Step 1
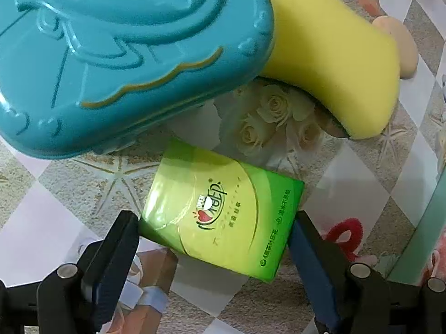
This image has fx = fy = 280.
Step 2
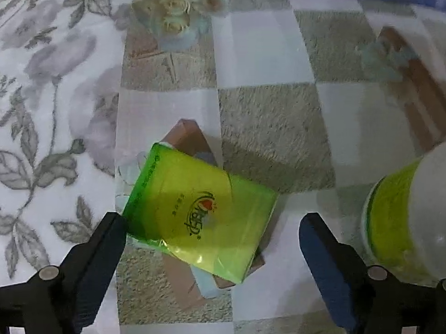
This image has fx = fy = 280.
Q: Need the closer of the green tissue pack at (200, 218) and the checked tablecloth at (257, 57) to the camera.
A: green tissue pack
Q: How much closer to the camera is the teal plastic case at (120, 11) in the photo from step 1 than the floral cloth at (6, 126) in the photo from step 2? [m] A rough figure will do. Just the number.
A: 0.12
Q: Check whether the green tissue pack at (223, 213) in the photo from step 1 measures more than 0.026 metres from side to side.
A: Yep
